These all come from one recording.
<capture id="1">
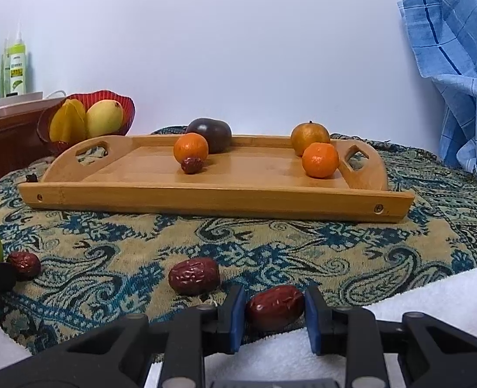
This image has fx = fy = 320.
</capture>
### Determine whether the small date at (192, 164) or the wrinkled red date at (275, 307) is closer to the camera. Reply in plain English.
The wrinkled red date, by the look of it.

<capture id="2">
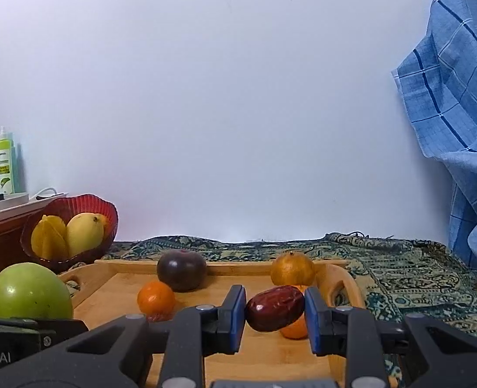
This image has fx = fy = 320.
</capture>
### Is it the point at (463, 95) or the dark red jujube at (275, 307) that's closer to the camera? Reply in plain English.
The dark red jujube at (275, 307) sits closer.

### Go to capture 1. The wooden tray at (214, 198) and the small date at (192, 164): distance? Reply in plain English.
My estimate is 10.2 cm.

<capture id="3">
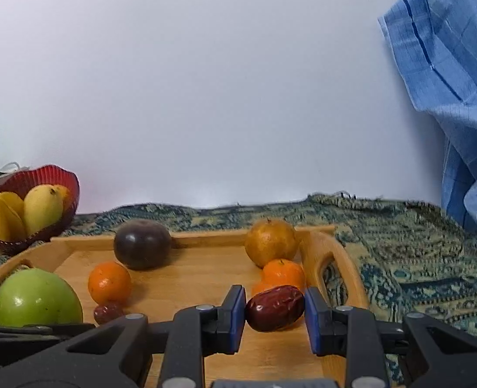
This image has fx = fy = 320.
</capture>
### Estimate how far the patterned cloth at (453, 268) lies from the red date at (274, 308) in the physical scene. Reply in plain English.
27.6 cm or so.

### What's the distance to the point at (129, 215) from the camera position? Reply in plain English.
Roughly 56.0 cm.

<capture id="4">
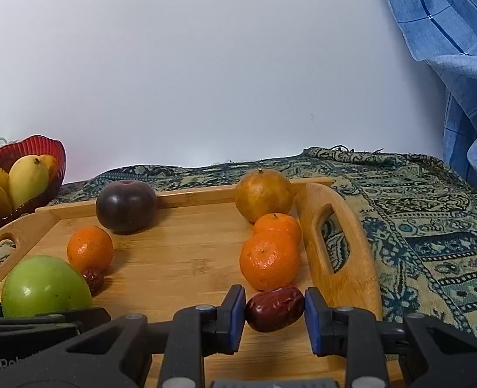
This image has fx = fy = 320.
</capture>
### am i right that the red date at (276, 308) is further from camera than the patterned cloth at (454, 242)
No

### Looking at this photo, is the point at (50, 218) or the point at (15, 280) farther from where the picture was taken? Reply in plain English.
Farther: the point at (50, 218)

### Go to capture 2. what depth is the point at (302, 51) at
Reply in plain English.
It's roughly 68.8 cm from the lens.

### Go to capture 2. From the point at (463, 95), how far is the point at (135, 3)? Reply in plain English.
83.3 cm

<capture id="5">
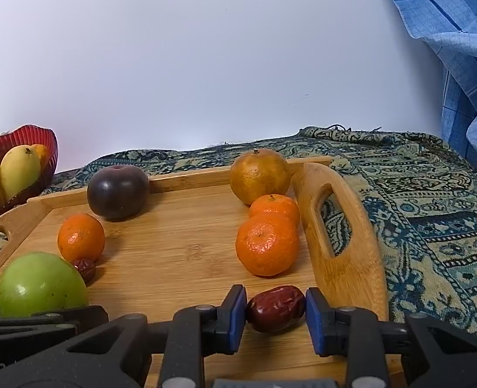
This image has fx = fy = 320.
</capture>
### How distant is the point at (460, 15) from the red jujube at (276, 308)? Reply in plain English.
I'd say 61.2 cm.

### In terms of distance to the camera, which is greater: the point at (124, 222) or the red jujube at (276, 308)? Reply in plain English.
The more distant is the point at (124, 222).

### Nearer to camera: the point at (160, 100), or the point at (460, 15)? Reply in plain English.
That would be the point at (460, 15).

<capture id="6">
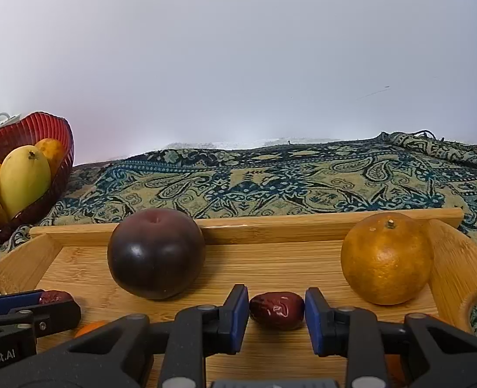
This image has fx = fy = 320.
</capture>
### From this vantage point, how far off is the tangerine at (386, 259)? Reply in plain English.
About 14.8 cm.

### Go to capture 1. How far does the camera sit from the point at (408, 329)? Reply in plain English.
The depth is 7.5 cm.

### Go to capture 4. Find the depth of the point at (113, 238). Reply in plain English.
Close to 31.2 cm.

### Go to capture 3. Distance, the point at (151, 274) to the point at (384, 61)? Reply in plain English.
Just about 60.4 cm.

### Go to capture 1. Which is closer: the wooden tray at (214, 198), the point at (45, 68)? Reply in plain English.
The wooden tray at (214, 198) is closer.

